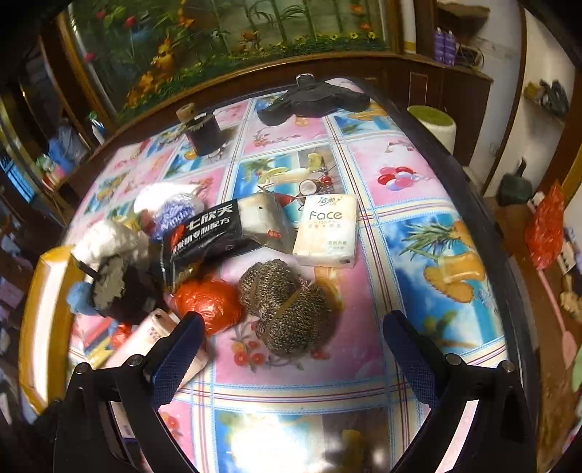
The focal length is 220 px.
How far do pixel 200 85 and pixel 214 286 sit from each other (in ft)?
3.935

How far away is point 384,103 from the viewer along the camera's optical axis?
0.325m

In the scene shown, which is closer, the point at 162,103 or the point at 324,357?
the point at 324,357

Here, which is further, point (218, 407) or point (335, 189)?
point (335, 189)

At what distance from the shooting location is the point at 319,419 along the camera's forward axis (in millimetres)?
126

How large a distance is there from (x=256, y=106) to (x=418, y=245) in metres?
0.406

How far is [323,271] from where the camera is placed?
187 millimetres

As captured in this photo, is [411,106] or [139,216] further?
[411,106]

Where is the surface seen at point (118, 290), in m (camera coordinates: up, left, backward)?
(-0.036, 0.159, -0.155)

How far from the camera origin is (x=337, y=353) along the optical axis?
0.497ft

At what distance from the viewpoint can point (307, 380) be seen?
0.144 meters

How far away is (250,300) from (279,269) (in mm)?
29

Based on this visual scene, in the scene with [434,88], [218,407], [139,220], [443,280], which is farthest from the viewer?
[434,88]

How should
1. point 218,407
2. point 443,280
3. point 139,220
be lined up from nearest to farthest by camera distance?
point 218,407 → point 443,280 → point 139,220

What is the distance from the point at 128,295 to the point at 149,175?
0.885 ft

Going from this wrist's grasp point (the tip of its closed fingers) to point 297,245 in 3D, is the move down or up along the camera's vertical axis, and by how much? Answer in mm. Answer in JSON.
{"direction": "up", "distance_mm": 41}

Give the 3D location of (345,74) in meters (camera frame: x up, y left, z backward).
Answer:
(0.891, -0.249, -0.885)

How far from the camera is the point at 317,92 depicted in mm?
317

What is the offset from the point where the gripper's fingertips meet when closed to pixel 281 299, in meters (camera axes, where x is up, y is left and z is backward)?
(0.005, 0.011, -0.015)

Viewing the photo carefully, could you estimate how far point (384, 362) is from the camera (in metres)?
0.141

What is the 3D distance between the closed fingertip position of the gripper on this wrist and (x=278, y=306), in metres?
0.018

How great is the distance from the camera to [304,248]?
180 mm

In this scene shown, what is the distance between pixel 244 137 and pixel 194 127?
8.4 centimetres

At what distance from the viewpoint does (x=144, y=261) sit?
194mm

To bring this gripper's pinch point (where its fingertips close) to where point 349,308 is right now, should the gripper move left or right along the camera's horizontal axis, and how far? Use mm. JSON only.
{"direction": "right", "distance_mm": 39}

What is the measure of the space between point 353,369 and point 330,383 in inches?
0.75

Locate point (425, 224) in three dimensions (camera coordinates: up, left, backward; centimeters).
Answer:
(2.5, -12.3, -19.3)
